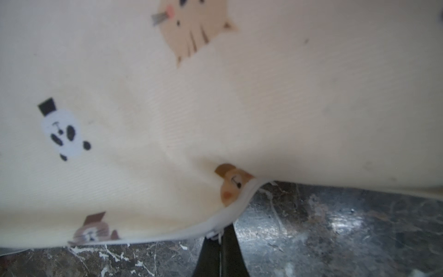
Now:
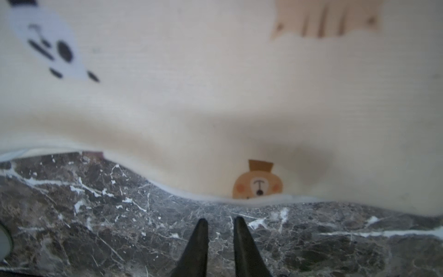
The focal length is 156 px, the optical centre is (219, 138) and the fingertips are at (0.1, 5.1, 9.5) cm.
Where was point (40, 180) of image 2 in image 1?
[80, 249]
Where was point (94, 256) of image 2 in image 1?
out of view
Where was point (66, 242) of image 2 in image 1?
out of view
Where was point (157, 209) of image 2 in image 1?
[163, 273]
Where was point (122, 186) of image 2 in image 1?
[134, 248]
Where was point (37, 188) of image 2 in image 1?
[78, 257]
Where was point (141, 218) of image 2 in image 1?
out of view
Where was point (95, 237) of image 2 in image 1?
out of view
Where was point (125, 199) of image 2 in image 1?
[137, 262]
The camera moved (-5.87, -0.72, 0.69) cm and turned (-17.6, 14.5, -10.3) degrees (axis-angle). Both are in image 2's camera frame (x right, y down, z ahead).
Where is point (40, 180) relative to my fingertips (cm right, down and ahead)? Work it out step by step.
Same point in image 1: (80, 249)
Lens distortion: small
Without the rotation = (80, 249) rotated by (17.6, -14.5, 10.3) degrees = (2, 178)
Shift in x = 2 - 40 = -38 px
Pixels from centre = 2 - 219 = -217 px
Depth = (focal length * move right - pixels from centre * move ahead) / shift = (156 * (-5.87) - (-217) * 0.69) / (-38) = (-915.72 - (-149.73)) / (-38) = -765.99 / (-38) = 20.2 cm
Right of the camera: about -23.4 cm
Down from the camera: about 5.2 cm
From the fingertips = (right, down, depth) - fingertips = (-23.4, 5.2, 20.2) - (0.1, 5.1, 9.5) = (-23.5, 0.1, 10.7) cm
Between the fingers? no
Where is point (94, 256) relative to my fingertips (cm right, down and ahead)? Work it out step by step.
Same point in image 1: out of view, so can't triangulate
Depth: about 21.2 cm
Right of the camera: about -17.2 cm
Down from the camera: about 15.1 cm
From the fingertips = (right, down, depth) - fingertips = (-17.2, 15.1, 21.2) - (0.1, 5.1, 9.5) = (-17.3, 10.0, 11.7) cm
Between the fingers? no
